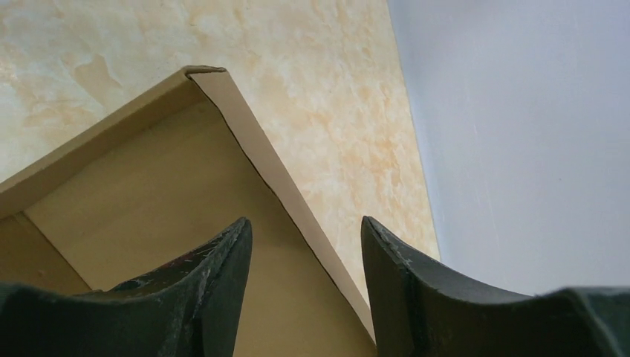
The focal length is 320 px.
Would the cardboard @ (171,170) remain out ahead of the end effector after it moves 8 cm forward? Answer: No
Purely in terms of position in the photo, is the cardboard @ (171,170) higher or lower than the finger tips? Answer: In the photo, the cardboard @ (171,170) appears higher than the finger tips.
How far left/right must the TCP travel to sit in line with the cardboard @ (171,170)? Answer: 8.9 cm to the left, roughly.
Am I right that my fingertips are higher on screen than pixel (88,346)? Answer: Yes.
